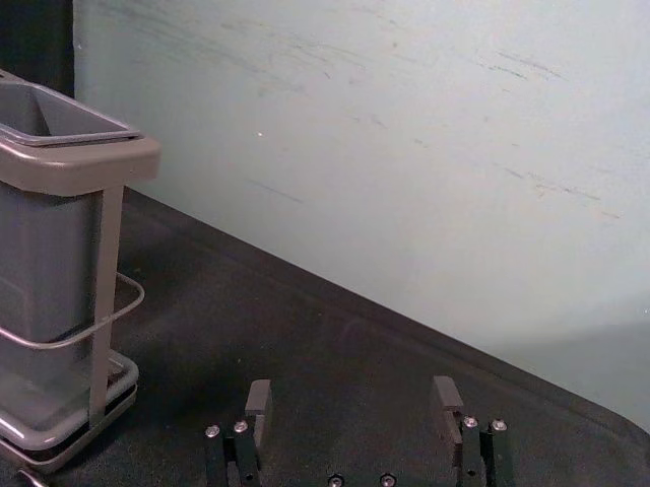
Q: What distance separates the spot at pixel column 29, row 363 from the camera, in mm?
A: 181
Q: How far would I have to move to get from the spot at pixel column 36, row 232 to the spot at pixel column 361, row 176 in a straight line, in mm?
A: 586
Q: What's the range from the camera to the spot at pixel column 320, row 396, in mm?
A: 298
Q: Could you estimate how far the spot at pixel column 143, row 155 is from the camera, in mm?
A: 159
